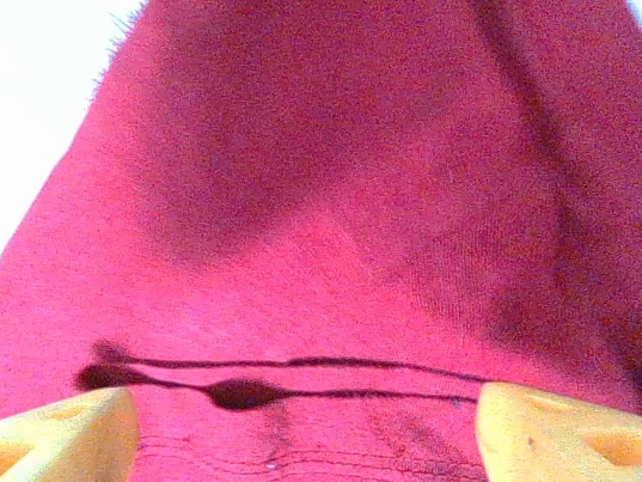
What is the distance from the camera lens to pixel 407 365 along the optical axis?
0.135 meters

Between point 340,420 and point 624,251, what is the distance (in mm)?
90

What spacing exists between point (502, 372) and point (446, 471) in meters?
0.035

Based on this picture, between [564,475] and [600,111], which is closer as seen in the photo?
[564,475]

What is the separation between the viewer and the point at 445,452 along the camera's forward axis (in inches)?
5.37

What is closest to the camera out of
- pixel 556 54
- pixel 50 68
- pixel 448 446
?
pixel 556 54

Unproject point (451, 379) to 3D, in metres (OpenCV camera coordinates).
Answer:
(0.036, 0.039, 0.132)

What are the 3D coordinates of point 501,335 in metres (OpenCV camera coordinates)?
(0.047, 0.024, 0.123)

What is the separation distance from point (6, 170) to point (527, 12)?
18.4 cm

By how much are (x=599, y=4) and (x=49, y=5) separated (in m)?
0.165

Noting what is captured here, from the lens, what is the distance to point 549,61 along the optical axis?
106 millimetres

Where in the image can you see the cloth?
[322, 182]

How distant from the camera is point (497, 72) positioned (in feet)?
0.356

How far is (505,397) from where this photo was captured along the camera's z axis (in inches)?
3.32

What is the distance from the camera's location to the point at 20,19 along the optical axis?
15.8 cm

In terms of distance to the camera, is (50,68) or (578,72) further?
(50,68)

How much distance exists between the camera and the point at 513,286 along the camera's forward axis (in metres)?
0.120

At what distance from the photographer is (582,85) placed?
0.107 meters
